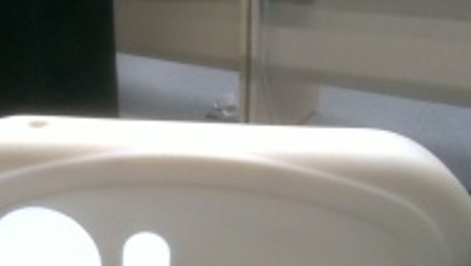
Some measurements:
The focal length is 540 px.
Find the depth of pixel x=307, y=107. Pixel x=307, y=107 is at a depth of 88.9 inches.
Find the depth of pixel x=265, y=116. Pixel x=265, y=116 is at a depth of 75.0 inches.
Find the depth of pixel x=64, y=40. Pixel x=64, y=40 is at a depth of 57.5 inches.
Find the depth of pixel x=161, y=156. Pixel x=161, y=156 is at a depth of 2.9 inches.
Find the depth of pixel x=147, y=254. Pixel x=147, y=254 is at a depth of 3.1 inches.
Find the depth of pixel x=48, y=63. Pixel x=48, y=63 is at a depth of 59.5 inches.
